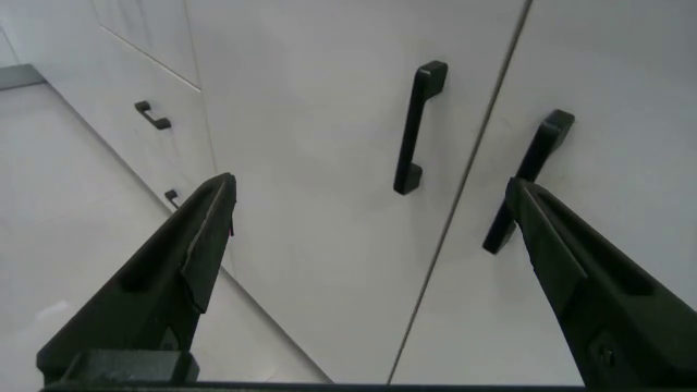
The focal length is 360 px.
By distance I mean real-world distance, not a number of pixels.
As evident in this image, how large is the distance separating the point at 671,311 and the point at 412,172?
0.20 m

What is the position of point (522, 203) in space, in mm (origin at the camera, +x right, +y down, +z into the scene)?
(58, 2, 117)

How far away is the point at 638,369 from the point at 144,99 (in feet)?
2.48

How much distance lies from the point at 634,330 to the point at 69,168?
1.49m

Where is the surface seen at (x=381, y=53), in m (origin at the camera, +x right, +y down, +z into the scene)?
(0.024, -0.098, 0.244)

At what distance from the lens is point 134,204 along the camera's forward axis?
3.520ft

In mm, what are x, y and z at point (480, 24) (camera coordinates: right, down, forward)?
(73, -94, 193)

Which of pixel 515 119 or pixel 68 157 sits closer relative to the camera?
pixel 515 119

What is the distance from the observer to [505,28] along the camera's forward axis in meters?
0.19

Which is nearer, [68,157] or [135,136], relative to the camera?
[135,136]

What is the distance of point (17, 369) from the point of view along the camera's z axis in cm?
70.2

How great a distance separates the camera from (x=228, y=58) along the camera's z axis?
385 mm

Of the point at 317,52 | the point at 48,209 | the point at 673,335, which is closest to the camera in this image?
the point at 673,335

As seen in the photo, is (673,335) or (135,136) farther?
(135,136)

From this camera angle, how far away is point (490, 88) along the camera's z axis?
212 mm

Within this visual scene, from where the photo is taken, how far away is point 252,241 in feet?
1.85

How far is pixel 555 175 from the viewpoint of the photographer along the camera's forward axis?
214 millimetres

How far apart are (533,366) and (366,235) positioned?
0.579 ft

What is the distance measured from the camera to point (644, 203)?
186 mm

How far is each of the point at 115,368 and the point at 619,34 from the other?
21.1 centimetres

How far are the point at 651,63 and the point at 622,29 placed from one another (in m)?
0.02

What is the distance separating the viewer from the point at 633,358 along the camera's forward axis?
71 millimetres

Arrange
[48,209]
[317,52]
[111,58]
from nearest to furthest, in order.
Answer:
[317,52]
[111,58]
[48,209]
